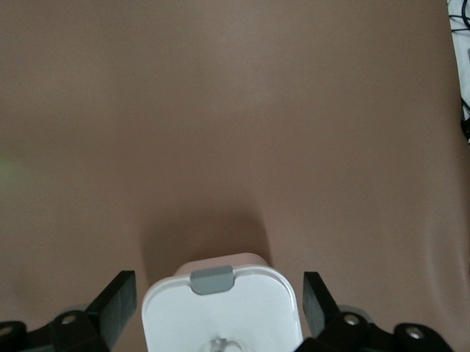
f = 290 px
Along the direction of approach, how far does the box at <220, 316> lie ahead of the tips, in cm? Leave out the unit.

25

